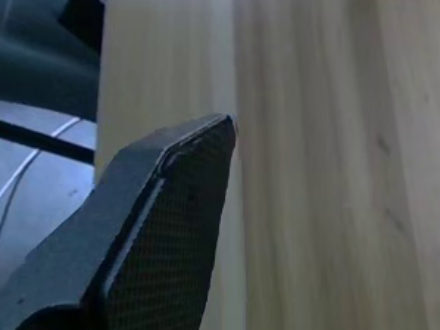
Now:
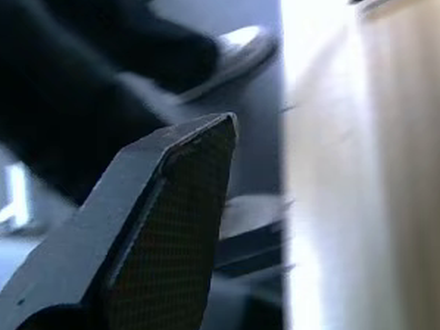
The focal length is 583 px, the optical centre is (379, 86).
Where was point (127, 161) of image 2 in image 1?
on the gripper
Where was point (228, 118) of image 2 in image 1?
on the gripper
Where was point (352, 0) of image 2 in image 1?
out of view
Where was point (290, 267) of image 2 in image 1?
out of view
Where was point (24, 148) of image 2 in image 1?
out of view
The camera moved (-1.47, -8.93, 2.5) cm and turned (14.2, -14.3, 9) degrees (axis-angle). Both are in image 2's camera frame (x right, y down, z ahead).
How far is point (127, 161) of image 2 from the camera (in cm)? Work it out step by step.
Same point in image 1: it moves with the camera, so can't triangulate
Depth ≈ 7.5 cm
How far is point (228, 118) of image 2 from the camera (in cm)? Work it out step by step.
Same point in image 1: it moves with the camera, so can't triangulate
Depth ≈ 10.1 cm
